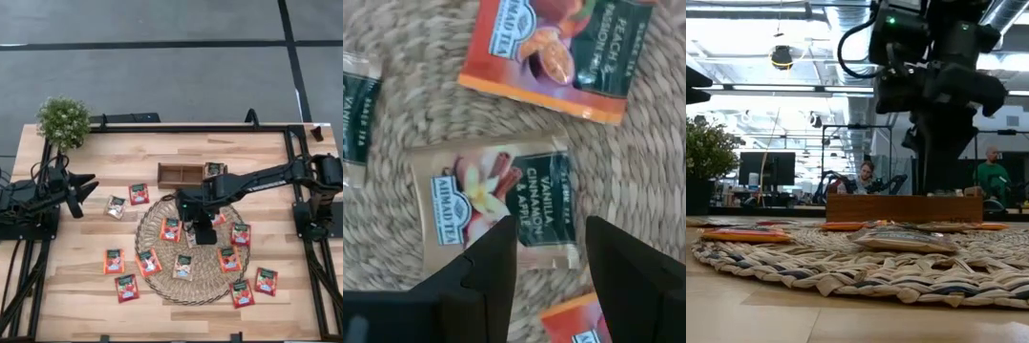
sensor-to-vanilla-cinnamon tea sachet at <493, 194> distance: 0.152 m
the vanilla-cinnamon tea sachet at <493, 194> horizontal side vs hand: left
